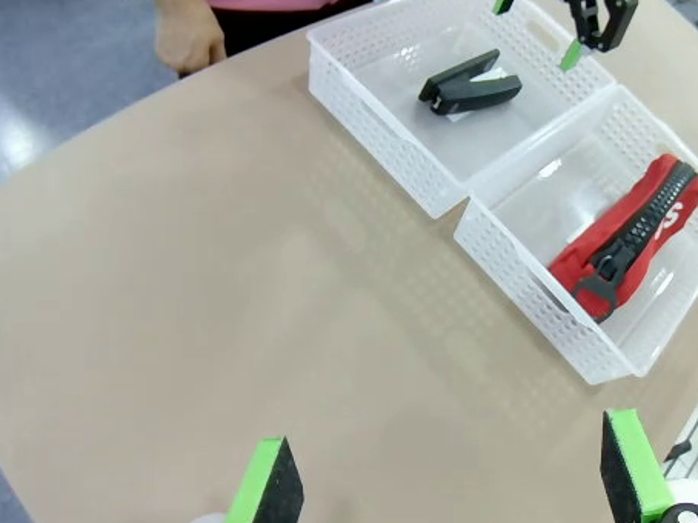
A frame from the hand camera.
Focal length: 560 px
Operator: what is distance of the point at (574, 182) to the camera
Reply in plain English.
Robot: Roughly 579 mm.
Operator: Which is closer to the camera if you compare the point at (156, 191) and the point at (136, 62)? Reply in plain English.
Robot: Should be the point at (156, 191).
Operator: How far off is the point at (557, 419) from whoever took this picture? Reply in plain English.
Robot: Looks like 451 mm.
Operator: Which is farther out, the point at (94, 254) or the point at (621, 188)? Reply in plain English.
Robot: The point at (621, 188) sits farther back.
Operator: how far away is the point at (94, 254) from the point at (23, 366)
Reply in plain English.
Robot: About 111 mm, straight-line.
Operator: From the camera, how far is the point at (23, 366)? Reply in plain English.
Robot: It's 387 mm away.
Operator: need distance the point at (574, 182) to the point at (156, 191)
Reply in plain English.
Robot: I'd say 434 mm.
